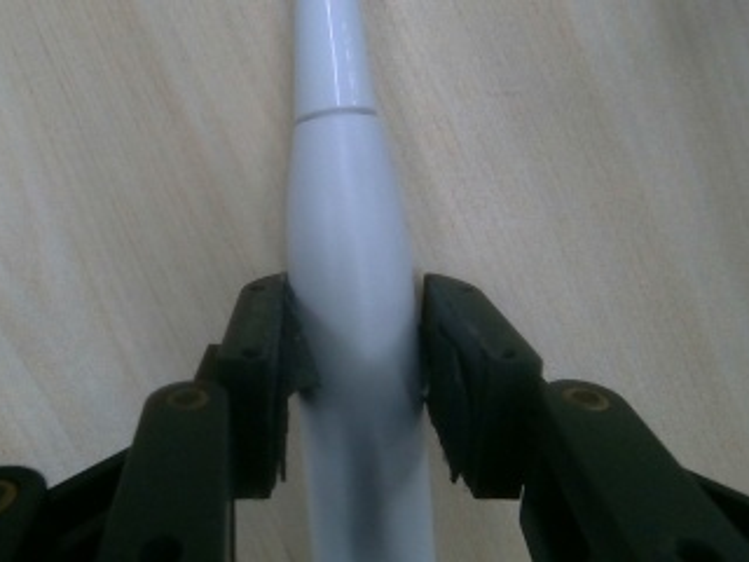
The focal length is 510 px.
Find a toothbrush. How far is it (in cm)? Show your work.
Pixel: (347, 237)
Opposite edges: (294, 286), (410, 276)
Size in the image = sqrt((410 - 294)^2 + (286 - 276)^2) = 116 px
True size: about 2.0 cm
Depth = focal length * true size / size in the image = 510 * 2.0 / 116 = 8.8 cm
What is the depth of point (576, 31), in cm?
10.8
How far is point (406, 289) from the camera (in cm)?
8.8
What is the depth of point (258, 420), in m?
0.07
